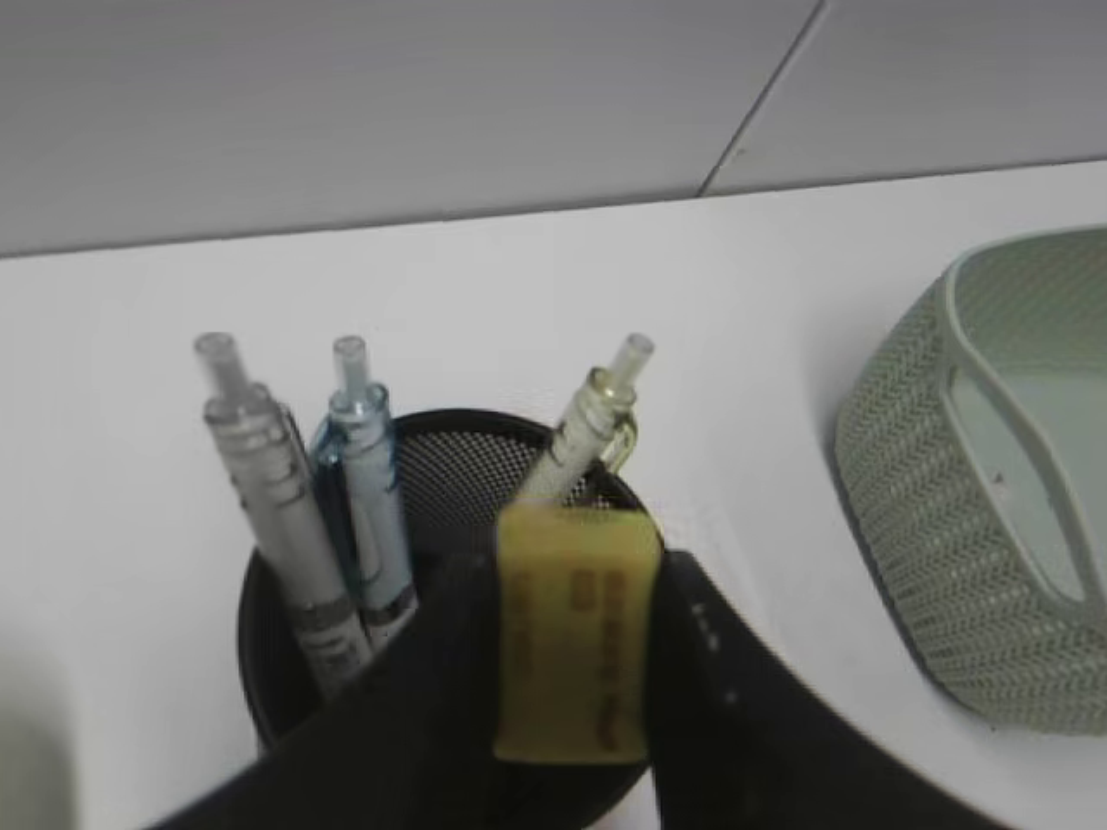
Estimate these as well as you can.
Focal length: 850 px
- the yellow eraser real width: 0.02 meters
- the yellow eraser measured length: 0.03 meters
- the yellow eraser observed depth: 0.11 meters
